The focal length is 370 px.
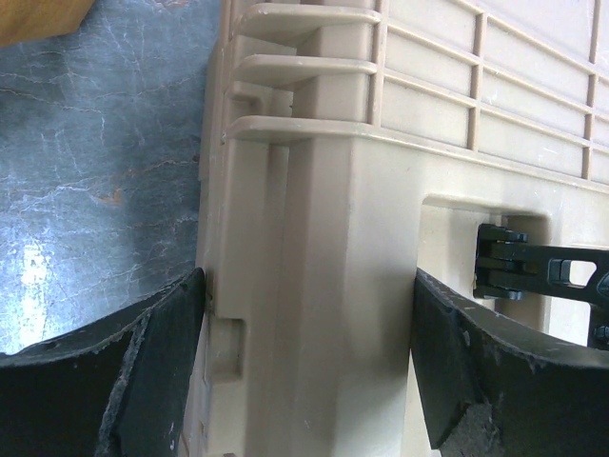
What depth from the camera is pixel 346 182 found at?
0.12 m

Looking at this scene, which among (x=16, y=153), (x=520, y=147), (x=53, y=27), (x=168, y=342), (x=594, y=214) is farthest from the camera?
(x=16, y=153)

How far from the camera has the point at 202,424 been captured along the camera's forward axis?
0.423 feet

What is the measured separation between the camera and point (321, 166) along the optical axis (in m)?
0.12

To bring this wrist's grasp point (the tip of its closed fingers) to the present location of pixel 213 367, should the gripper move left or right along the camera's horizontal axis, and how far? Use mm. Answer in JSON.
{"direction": "left", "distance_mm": 31}

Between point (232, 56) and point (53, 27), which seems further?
point (53, 27)

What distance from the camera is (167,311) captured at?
4.23 inches

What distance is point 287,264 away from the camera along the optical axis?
5.00 inches

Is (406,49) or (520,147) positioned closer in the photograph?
(406,49)

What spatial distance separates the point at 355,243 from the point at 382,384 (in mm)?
48

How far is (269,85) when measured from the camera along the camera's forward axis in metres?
0.13

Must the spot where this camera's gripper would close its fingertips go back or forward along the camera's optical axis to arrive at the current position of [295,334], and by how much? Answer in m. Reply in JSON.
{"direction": "back", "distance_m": 0.030}

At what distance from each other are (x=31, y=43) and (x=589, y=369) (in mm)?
333

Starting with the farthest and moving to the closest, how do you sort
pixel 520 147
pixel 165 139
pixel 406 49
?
pixel 165 139 → pixel 520 147 → pixel 406 49

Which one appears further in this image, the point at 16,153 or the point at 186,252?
the point at 186,252

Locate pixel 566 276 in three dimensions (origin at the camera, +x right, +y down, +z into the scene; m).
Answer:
(0.107, 0.020, 0.155)

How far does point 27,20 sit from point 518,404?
0.826 feet

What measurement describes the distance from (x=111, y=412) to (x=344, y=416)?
0.07 meters

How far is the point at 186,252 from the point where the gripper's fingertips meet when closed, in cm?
18.3

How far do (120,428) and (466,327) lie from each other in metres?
0.08

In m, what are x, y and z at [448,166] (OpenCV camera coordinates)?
(0.051, -0.023, 0.138)

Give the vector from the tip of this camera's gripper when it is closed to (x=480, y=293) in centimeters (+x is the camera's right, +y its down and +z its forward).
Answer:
(8.4, 1.1, 3.1)

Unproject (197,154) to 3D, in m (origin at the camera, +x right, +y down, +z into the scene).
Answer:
(-0.092, -0.061, 0.305)

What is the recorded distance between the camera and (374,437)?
0.12 metres

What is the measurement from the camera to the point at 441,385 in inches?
4.18

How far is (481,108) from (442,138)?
0.02 metres

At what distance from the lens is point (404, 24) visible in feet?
0.41
